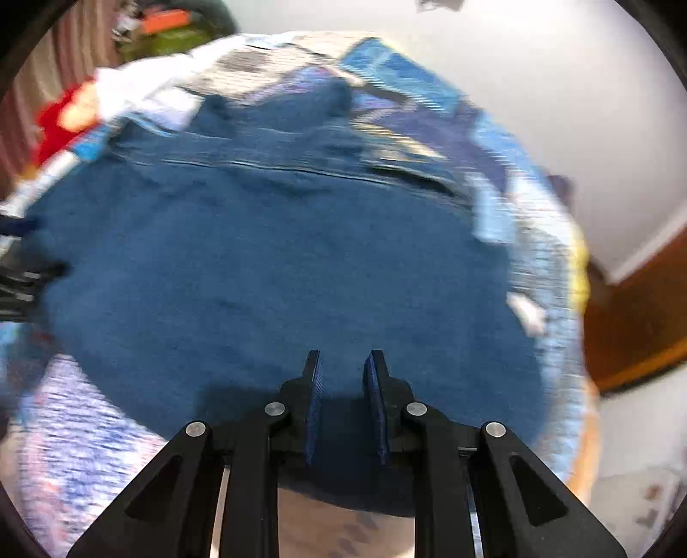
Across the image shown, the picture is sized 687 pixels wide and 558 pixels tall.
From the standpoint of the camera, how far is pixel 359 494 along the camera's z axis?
9.8 cm

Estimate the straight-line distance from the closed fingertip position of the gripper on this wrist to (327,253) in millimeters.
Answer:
64

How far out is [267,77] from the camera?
0.340 m

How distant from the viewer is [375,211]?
0.168 m

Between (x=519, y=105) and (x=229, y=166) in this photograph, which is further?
(x=519, y=105)

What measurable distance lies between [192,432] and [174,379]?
68 millimetres

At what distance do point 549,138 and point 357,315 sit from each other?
1.512 metres

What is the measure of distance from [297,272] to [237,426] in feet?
0.314

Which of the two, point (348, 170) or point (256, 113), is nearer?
point (348, 170)

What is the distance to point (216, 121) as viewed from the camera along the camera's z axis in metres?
0.201

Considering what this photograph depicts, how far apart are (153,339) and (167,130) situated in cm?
30.7

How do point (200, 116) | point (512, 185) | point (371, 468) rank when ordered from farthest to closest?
1. point (512, 185)
2. point (200, 116)
3. point (371, 468)

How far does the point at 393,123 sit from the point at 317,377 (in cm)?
29.5

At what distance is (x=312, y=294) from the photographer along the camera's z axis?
14.5 cm

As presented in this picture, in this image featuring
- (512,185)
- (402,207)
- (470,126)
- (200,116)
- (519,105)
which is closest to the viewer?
(402,207)

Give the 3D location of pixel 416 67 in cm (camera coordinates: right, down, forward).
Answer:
(15.8, -50.3, 42.4)

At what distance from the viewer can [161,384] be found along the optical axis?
106 mm

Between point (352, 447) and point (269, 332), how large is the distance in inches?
2.85

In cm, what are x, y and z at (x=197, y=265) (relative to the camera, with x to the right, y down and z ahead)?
(-9.0, -1.5, 14.2)

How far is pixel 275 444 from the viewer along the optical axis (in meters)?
0.065

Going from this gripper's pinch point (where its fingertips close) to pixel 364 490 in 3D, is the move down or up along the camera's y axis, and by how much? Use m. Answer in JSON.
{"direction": "down", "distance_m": 0.059}

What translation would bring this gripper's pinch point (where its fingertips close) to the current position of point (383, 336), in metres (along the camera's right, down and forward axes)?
(0.019, -0.011, 0.009)

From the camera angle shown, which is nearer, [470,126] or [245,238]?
[245,238]

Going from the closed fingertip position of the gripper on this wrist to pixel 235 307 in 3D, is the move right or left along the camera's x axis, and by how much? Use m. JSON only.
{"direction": "left", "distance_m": 0.062}

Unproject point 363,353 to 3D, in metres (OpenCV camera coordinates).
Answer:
(0.008, 0.033, 0.133)

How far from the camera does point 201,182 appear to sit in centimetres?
16.9

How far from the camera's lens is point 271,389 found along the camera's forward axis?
117 mm
